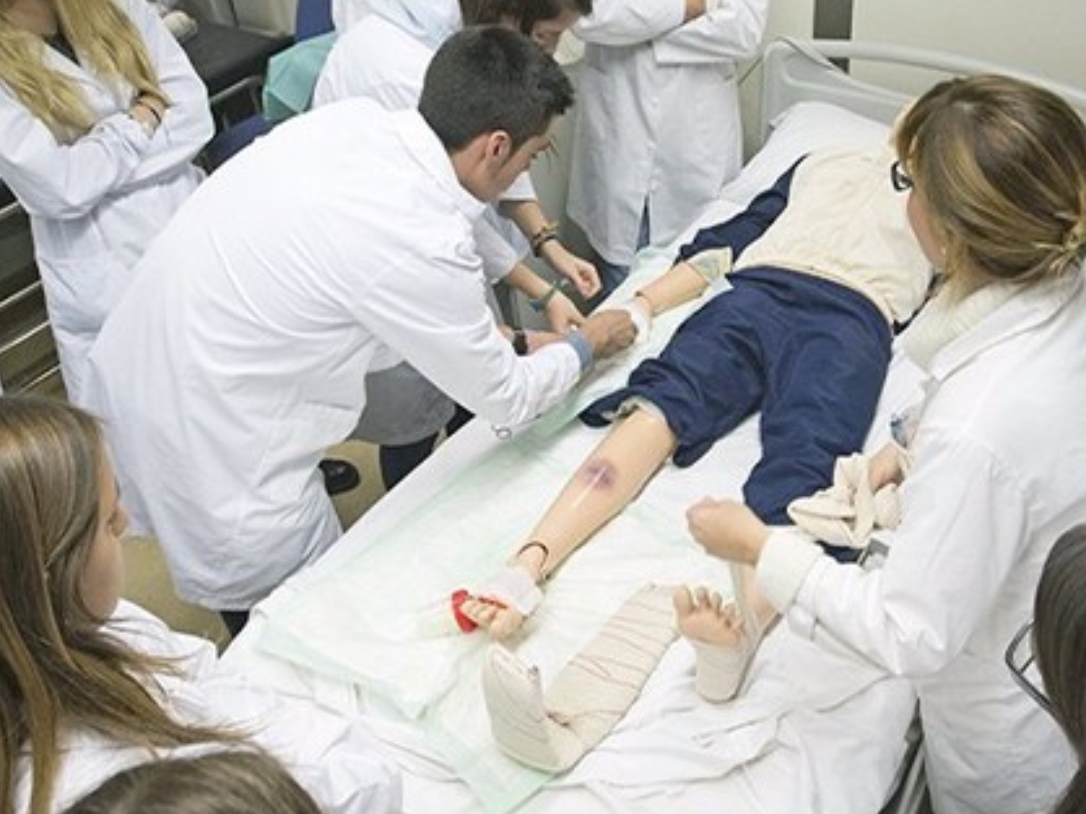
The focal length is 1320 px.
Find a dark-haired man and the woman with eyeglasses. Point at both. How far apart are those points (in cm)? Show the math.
Dark-haired man: pixel (326, 313), depth ≈ 173.5 cm
Woman with eyeglasses: pixel (980, 451), depth ≈ 131.5 cm
Gap in the image plane ≈ 78.4 cm
Depth gap = 173.5 - 131.5 = 42.0 cm
Straight-line distance = √(gap in the image plane² + depth gap²) = √(78.4² + 42.0²) = 88.9 cm
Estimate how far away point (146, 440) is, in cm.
180.2
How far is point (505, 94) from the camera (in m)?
1.77
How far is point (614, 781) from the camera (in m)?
1.55
